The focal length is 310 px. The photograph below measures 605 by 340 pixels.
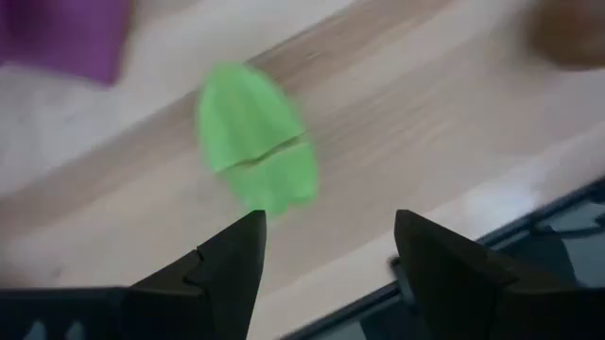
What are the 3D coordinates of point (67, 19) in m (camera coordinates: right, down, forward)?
(-0.100, -0.065, 0.128)

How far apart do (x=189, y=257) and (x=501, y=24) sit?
0.199 m

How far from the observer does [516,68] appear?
181mm

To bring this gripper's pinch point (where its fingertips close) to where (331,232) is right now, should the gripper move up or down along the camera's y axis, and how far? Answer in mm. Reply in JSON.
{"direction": "down", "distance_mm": 21}

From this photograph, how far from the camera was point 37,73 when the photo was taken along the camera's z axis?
146 millimetres

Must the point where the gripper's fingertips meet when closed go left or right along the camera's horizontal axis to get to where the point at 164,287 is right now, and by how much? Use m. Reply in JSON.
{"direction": "left", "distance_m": 0.036}

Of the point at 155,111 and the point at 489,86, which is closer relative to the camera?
the point at 155,111

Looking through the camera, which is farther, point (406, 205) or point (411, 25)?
point (406, 205)

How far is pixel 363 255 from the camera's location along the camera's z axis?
215 mm

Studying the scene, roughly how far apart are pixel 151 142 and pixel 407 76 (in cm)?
14.7

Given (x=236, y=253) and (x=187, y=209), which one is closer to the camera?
(x=236, y=253)

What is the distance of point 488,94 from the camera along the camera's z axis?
18.5 cm

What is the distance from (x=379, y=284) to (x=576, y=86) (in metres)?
0.184

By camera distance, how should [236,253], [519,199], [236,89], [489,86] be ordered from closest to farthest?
1. [236,253]
2. [236,89]
3. [489,86]
4. [519,199]

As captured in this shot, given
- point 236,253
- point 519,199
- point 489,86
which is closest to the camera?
point 236,253

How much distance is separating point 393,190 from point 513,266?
13.6 cm

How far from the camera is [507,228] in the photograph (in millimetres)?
226

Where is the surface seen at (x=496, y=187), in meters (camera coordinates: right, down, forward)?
(0.133, 0.010, 0.211)

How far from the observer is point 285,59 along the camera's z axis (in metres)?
0.161

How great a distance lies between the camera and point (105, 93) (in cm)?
15.4

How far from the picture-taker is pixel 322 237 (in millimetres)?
204

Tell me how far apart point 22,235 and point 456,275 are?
22.2 centimetres

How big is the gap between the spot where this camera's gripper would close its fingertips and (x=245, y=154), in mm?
52

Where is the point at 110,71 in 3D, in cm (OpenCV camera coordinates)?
(-9.3, -4.9, 14.5)

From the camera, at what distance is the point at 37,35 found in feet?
0.414

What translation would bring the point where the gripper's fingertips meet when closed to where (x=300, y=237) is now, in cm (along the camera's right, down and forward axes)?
(-1.3, 2.4, 9.2)

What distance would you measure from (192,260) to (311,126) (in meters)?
0.120
